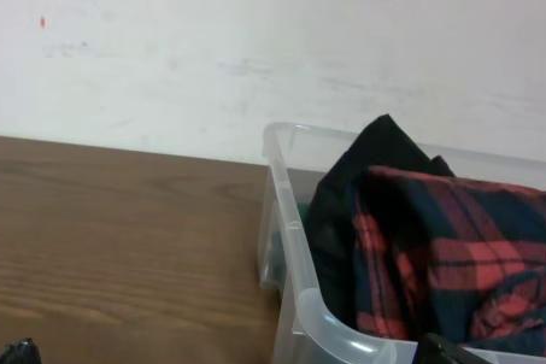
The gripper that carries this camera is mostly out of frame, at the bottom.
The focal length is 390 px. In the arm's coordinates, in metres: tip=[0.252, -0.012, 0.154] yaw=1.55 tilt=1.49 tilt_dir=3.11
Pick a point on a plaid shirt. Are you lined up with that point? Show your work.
Plaid shirt: pixel (476, 258)
Spot straight below the gripper: below the picture
Offset right in the picture ≈ 0.140 m
Offset up in the picture ≈ 0.100 m
Picture right, in the arm's axes = (cos(yaw), sin(yaw)) = (cos(1.55), sin(1.55)) = (0.021, 1.000)
Picture up, in the arm's axes = (-sin(yaw), cos(yaw)) = (-1.000, 0.021)
Move = offset right * picture right + offset up * picture up = 0.140 * (0.021, 1.000) + 0.100 * (-1.000, 0.021) = (-0.097, 0.142) m
Goal = tip + move = (0.252, -0.012) + (-0.097, 0.142) = (0.155, 0.130) m
Length of the move = sqrt((-0.097)^2 + 0.142^2) = 0.172 m
Lined up (within 0.02 m)? 0.172 >= 0.02, so no
